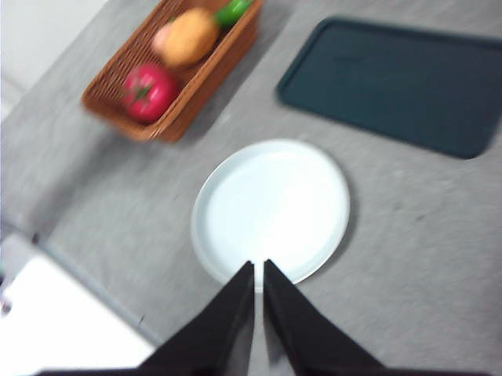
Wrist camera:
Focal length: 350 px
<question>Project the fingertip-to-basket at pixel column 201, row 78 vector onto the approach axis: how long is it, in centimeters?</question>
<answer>38.9 centimeters</answer>
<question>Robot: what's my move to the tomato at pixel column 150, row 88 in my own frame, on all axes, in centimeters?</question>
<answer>left: 15.1 centimeters / up: 2.1 centimeters / forward: 41.6 centimeters</answer>
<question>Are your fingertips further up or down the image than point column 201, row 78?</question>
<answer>down</answer>
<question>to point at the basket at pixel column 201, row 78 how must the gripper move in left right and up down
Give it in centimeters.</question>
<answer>left: 7.5 centimeters / up: 3.6 centimeters</answer>
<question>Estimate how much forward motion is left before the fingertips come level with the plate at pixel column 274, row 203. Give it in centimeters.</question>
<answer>28.0 centimeters</answer>
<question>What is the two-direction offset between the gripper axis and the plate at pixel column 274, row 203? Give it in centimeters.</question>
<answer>right: 2.1 centimeters / down: 9.8 centimeters</answer>
